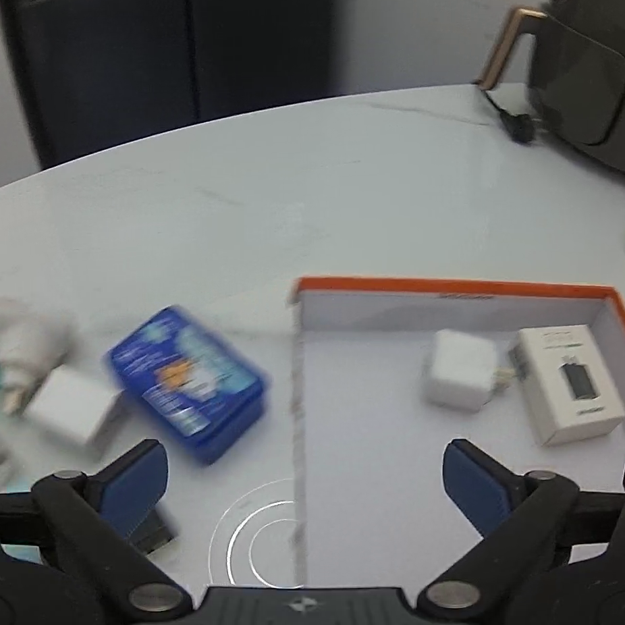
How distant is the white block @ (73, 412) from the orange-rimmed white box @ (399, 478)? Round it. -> 8 in
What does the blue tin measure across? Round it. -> 2 in
